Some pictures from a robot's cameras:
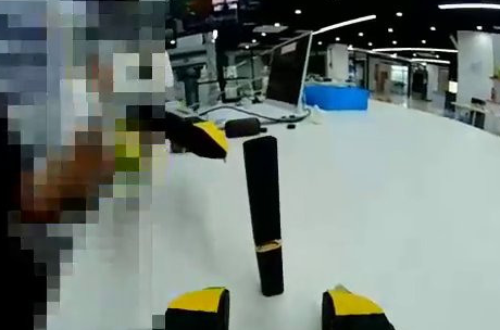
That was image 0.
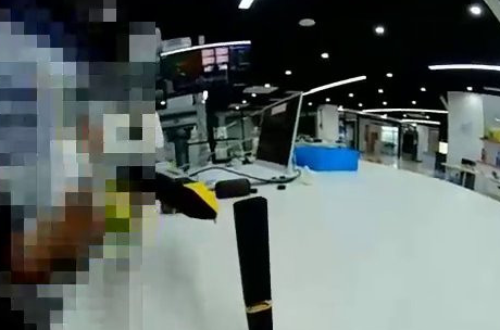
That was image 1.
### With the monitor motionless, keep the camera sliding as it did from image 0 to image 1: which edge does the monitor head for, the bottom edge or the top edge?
the bottom edge

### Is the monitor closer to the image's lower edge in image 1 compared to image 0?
yes

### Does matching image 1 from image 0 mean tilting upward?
yes

